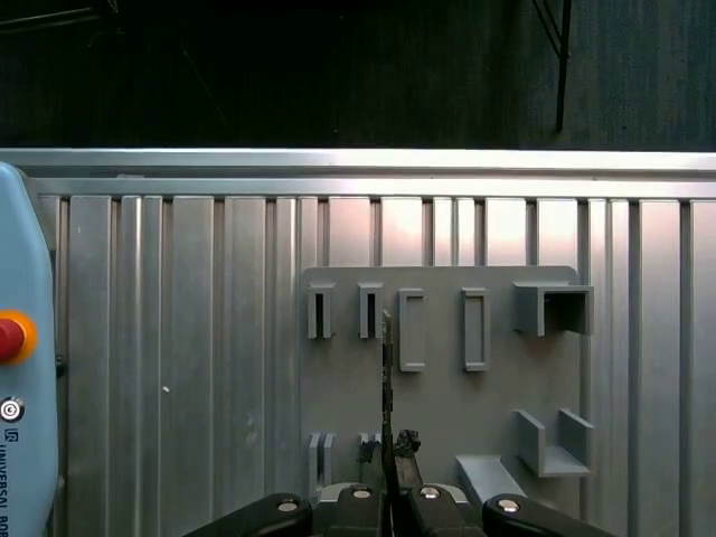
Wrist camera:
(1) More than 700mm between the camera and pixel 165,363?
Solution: no
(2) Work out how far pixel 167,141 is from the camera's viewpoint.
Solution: 1157mm
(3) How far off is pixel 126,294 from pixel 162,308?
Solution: 29mm
